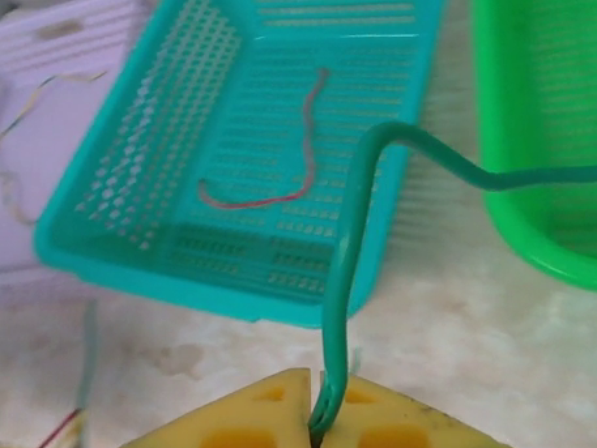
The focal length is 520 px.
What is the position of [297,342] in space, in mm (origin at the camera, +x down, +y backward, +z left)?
(89, -392, 1)

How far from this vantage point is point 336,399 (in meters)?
0.08

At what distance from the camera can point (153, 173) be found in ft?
1.51

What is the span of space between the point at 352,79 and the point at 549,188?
0.21 m

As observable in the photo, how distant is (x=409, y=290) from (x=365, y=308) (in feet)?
0.12

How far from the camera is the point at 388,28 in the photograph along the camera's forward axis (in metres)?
0.49

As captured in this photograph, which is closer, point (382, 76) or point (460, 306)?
point (460, 306)

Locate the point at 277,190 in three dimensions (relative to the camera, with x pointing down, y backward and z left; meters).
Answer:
(-0.030, -0.457, 0.018)

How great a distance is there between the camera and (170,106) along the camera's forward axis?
18.54 inches

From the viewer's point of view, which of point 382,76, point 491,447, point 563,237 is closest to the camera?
point 491,447

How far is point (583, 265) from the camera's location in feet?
0.84

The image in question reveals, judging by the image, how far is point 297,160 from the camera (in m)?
0.47

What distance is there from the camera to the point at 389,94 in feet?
1.52

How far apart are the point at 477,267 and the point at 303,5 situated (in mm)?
312

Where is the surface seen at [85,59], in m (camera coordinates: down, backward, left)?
(-0.201, -0.625, 0.260)

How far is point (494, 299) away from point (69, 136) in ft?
1.58

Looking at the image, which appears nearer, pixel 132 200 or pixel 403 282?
pixel 403 282

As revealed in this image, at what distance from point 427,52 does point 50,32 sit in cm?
46.8

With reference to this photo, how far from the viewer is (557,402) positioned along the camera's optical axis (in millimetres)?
318

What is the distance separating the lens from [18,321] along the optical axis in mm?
490

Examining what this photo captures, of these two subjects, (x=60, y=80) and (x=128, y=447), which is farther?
(x=60, y=80)

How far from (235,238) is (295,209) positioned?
0.06 meters

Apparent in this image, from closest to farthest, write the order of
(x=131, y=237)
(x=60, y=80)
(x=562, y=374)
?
(x=562, y=374) → (x=131, y=237) → (x=60, y=80)
